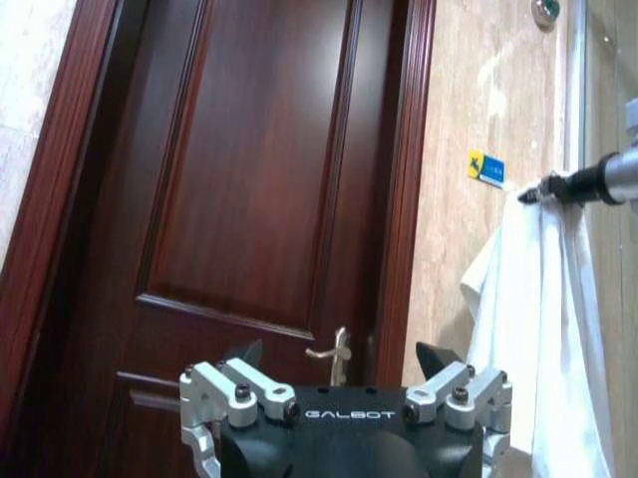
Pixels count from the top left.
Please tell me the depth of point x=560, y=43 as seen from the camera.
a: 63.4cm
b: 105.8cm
b
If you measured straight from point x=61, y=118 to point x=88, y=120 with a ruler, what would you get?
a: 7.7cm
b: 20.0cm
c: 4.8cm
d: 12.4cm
c
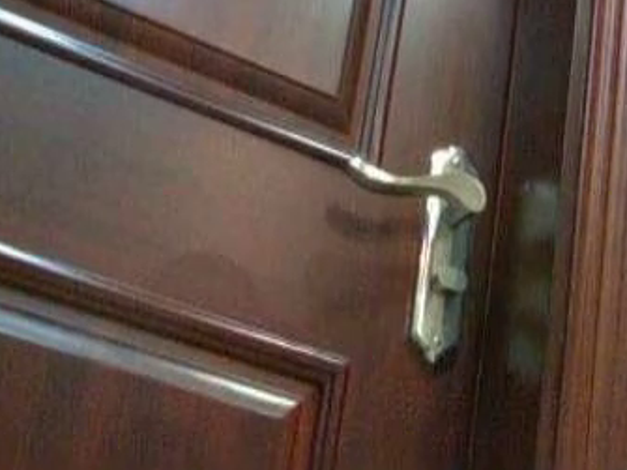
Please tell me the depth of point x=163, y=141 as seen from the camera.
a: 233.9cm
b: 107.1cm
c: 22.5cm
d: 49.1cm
d
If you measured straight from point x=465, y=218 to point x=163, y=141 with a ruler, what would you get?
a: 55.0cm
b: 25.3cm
b
